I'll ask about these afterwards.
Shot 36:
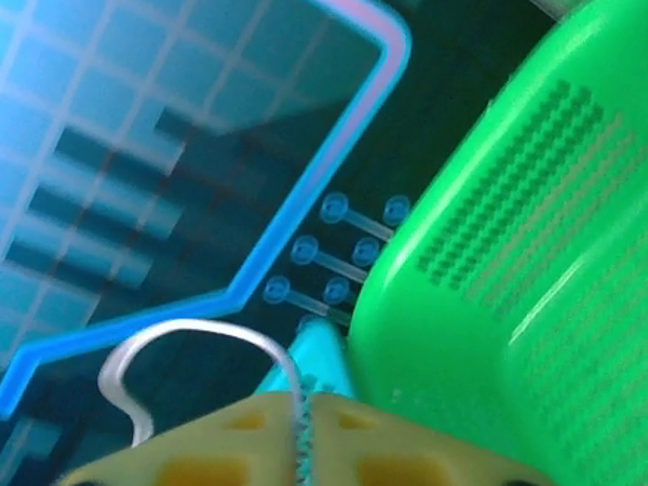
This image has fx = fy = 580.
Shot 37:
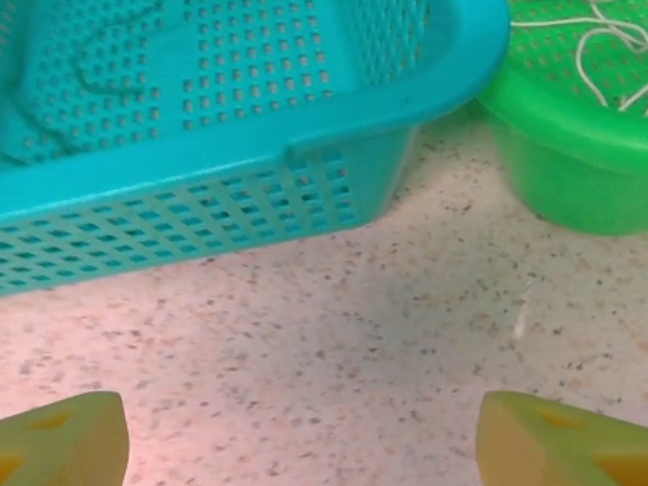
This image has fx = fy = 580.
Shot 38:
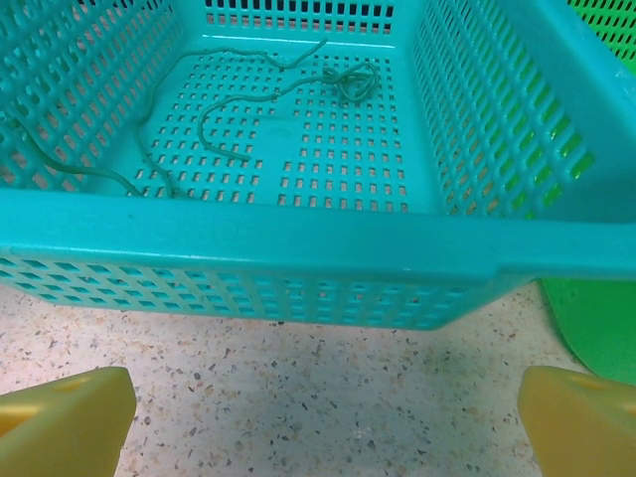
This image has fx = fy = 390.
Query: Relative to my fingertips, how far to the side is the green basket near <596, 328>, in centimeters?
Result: Right 11.0cm.
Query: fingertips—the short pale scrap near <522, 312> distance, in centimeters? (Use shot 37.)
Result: About 14.9cm.
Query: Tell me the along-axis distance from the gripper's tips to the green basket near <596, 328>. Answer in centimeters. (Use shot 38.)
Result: About 5.7cm.
